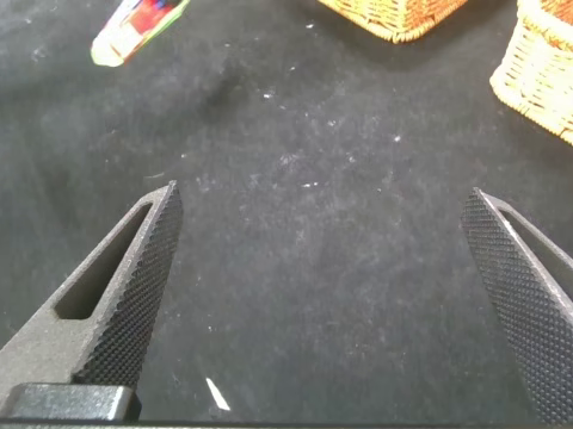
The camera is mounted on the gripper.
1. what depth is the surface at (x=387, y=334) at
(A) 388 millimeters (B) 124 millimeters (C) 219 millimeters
(C) 219 millimeters
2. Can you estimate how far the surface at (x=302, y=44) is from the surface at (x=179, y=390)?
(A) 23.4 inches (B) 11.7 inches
(B) 11.7 inches
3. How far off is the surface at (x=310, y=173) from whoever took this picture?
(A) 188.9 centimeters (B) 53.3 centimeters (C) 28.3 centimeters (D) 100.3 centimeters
(C) 28.3 centimeters
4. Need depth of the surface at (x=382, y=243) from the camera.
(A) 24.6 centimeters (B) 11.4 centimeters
(A) 24.6 centimeters
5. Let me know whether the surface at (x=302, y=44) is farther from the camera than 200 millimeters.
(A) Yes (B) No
(A) Yes
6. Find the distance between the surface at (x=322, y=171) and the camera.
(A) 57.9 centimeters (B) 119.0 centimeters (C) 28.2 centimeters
(C) 28.2 centimeters
